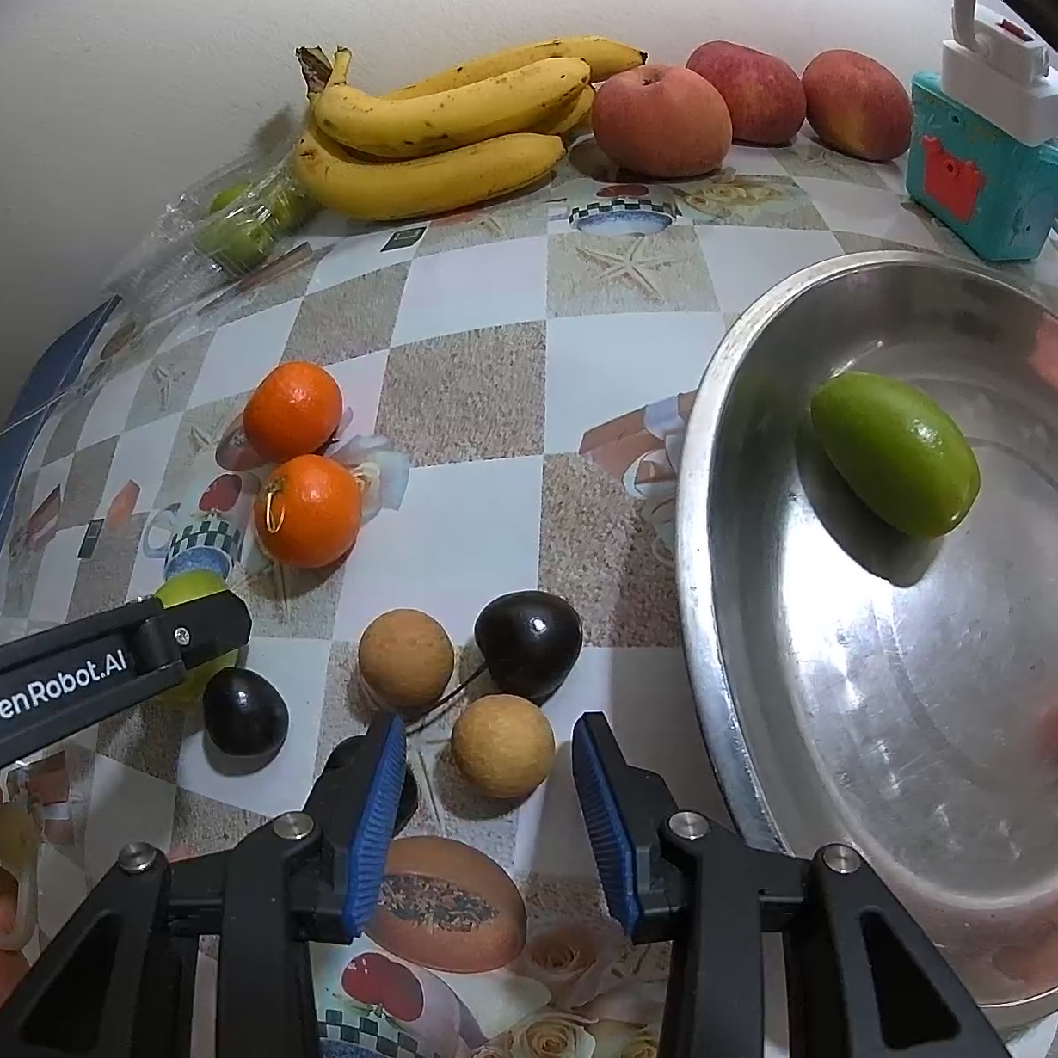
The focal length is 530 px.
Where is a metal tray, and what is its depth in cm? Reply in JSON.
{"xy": [894, 697], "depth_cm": 10.7}
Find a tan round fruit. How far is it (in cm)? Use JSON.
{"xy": [502, 735], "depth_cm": 12.1}
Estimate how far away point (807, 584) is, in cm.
12.3
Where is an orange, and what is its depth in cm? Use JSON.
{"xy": [292, 413], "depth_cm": 17.3}
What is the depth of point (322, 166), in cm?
23.0
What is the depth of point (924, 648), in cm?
10.8
